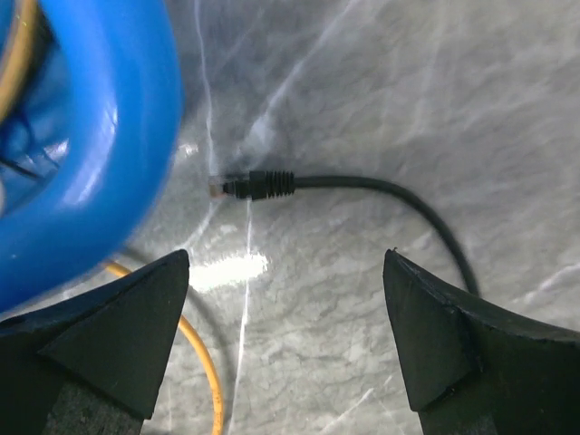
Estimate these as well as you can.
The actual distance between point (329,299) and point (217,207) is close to 8.2 centimeters.
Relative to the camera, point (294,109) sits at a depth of 17.9 centimeters.
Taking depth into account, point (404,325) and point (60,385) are 9.6 centimeters apart.
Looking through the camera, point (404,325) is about 11.9 centimeters away.
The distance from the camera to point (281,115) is 18.0 centimeters.
